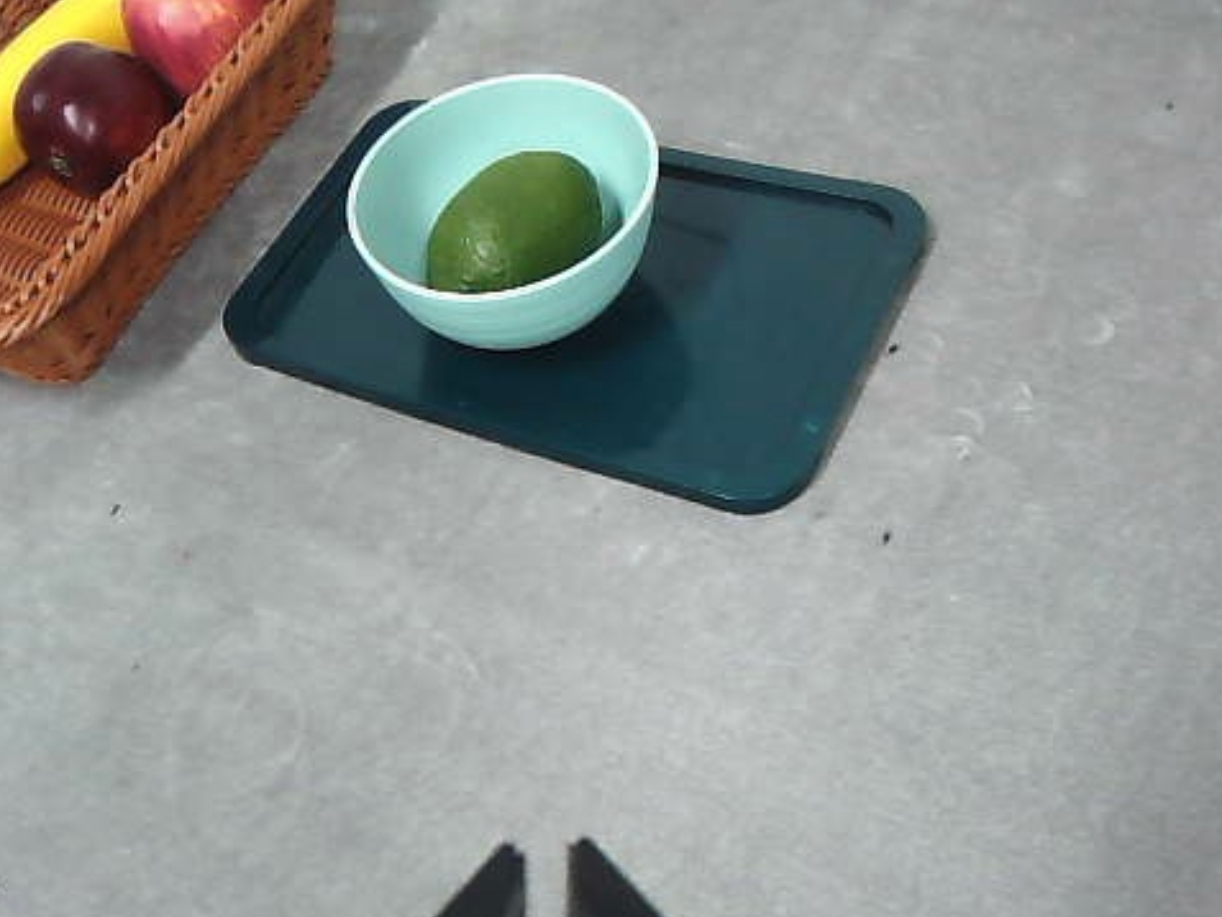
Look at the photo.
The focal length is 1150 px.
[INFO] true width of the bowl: 4.5 in
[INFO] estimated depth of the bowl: 17.7 in
